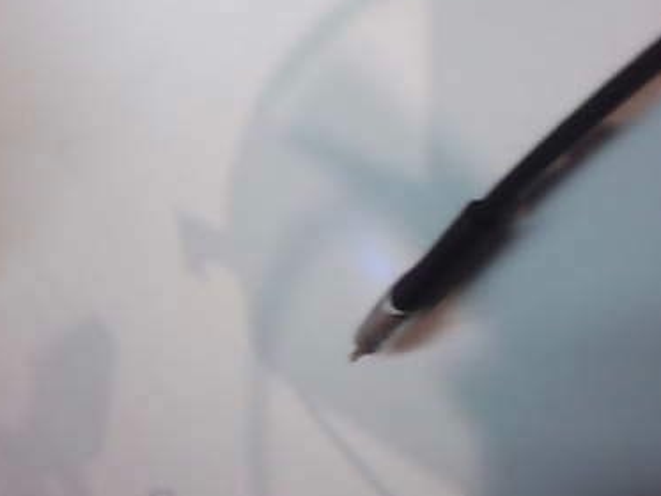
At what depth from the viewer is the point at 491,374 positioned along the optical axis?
0.480ft

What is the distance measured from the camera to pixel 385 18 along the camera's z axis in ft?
0.412

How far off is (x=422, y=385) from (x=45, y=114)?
0.431ft

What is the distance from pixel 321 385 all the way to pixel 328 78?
0.258ft

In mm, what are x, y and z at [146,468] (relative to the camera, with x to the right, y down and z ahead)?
(-66, 79, 299)

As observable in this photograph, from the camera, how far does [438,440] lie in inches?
6.59

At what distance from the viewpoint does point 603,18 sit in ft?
0.329

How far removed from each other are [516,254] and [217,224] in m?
0.083

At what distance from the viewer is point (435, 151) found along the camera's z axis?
0.131 metres

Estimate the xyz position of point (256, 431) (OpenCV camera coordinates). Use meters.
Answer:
(-0.020, 0.050, 0.225)

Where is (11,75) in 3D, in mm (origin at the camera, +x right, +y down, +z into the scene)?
(-88, -48, 228)

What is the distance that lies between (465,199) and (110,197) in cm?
12.0

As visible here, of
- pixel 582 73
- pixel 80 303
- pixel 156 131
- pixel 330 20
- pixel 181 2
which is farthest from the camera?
pixel 80 303

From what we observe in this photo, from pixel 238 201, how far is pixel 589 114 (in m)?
0.092

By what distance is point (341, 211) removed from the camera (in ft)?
0.510

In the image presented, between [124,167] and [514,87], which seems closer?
[514,87]

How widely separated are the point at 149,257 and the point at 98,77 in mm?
51

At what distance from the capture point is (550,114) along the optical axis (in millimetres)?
112

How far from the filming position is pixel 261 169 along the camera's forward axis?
0.167m

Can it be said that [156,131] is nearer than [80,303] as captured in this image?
Yes

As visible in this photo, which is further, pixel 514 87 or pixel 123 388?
pixel 123 388

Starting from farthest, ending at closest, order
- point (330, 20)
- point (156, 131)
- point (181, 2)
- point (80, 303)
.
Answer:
point (80, 303) → point (156, 131) → point (181, 2) → point (330, 20)

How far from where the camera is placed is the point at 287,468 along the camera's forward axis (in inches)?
8.71
